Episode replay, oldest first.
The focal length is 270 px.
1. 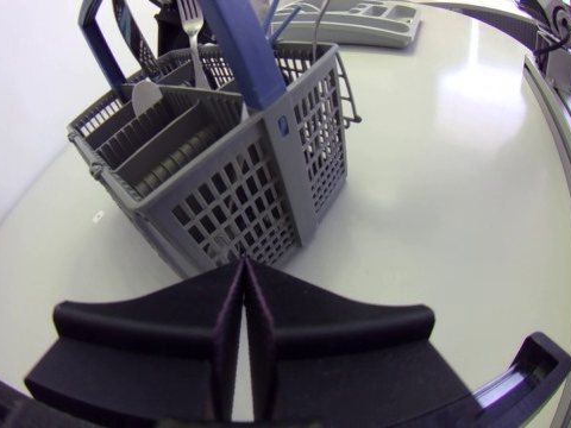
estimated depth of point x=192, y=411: 3 cm
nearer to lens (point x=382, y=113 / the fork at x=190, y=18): the fork at x=190, y=18
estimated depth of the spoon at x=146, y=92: 20 cm
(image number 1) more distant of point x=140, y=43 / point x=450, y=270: point x=140, y=43
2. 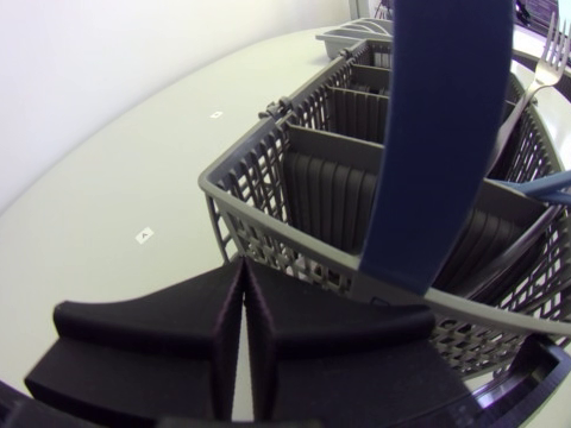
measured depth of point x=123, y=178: 31 cm
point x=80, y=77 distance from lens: 38 cm
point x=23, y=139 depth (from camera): 32 cm
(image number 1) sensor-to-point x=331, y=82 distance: 16 cm
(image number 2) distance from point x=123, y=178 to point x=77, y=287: 17 cm
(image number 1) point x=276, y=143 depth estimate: 13 cm
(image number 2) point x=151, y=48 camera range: 48 cm
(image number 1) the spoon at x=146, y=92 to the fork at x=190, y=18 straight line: 9 cm
